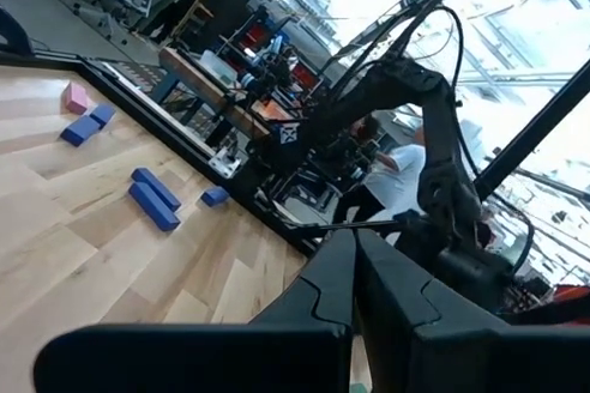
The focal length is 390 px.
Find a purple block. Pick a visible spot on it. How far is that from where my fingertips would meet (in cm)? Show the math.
Where the fingertips would meet: at (357, 248), depth: about 11.0 cm
Purple block: at (155, 207), depth: about 49.0 cm
Ahead = object depth - fingertip depth = 49.0 - 11.0 = 38.0 cm
Right of the fingertips: about -22.0 cm
Down from the fingertips: about 1.5 cm
Straight-line distance = sqrt(ahead^2 + right^2 + down^2) = sqrt(38.0^2 + (-22.0)^2 + 1.5^2) = 43.9 cm
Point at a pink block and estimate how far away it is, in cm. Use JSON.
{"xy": [74, 94], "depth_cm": 57.8}
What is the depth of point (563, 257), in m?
4.686
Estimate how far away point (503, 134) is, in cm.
463.2
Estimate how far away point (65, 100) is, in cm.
57.3
